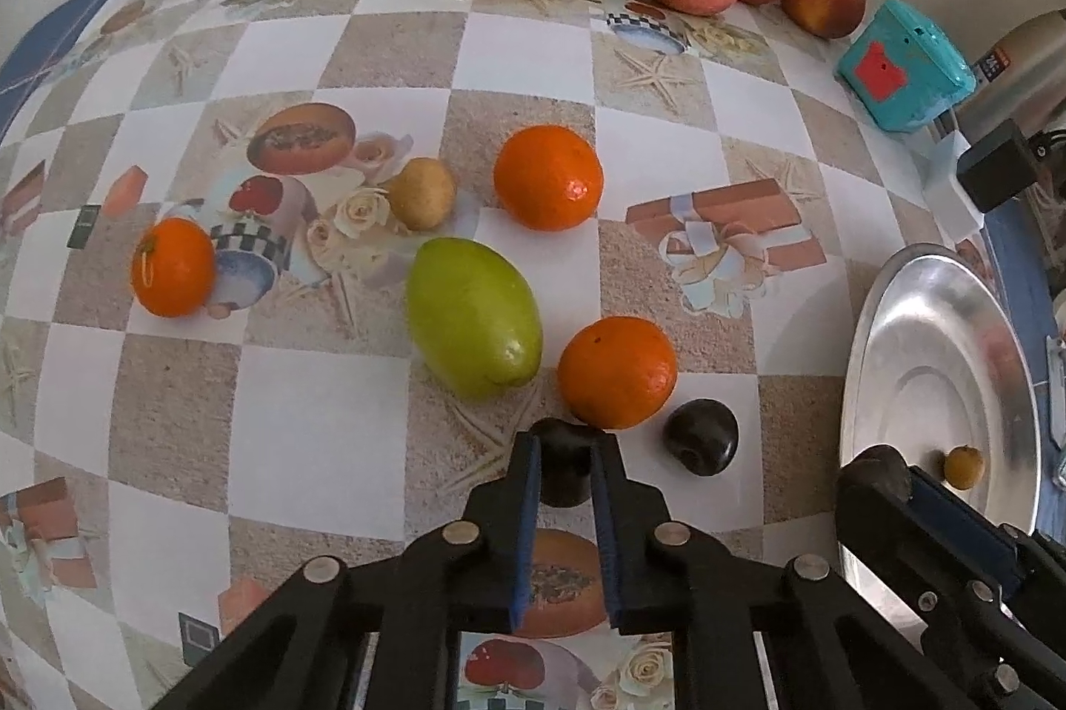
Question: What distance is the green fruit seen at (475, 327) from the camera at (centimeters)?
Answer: 12.2 centimeters.

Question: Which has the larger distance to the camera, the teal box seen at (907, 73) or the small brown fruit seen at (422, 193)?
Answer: The teal box is further.

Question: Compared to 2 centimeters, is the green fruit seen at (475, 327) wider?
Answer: yes

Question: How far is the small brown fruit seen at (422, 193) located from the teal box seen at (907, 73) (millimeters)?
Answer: Close to 323 millimeters.

